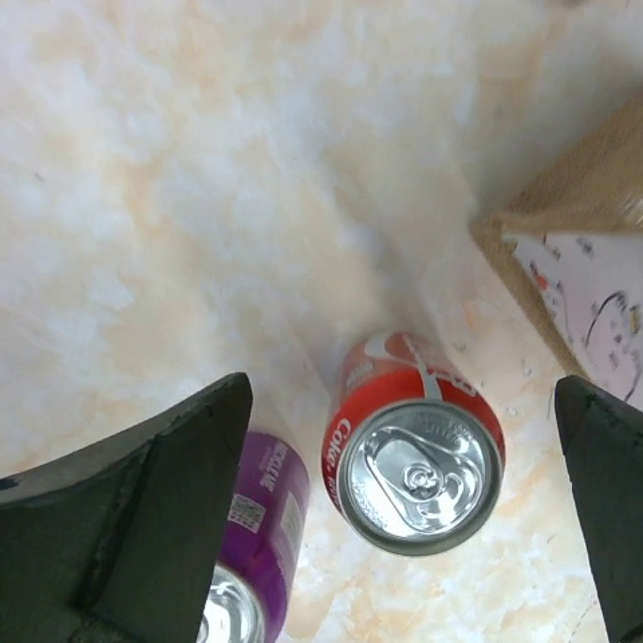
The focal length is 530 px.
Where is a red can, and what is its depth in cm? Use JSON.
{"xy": [413, 445], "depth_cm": 16.7}
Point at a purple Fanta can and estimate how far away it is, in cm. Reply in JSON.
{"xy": [255, 568], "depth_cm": 17.6}
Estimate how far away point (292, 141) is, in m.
0.26
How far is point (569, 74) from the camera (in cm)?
26.8
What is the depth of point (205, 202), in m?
0.26
